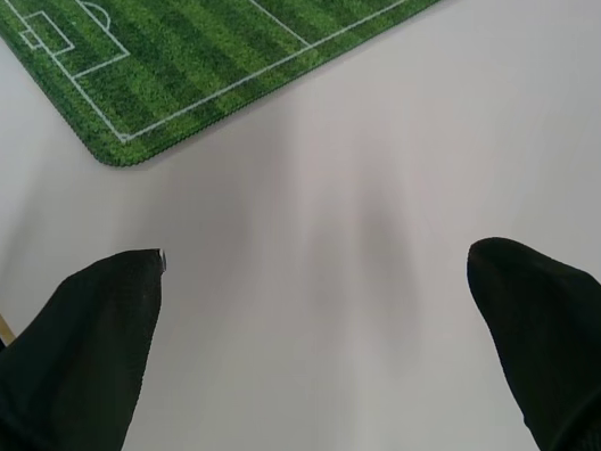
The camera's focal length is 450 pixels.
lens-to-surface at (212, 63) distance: 227 millimeters.
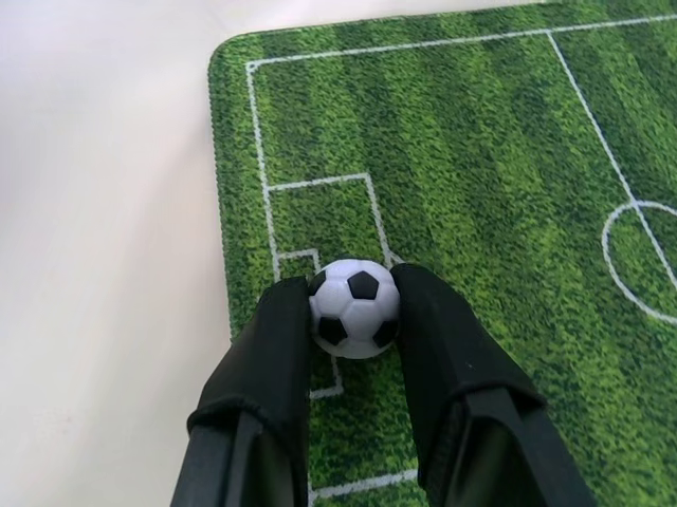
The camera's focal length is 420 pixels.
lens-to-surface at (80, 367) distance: 104 millimeters.
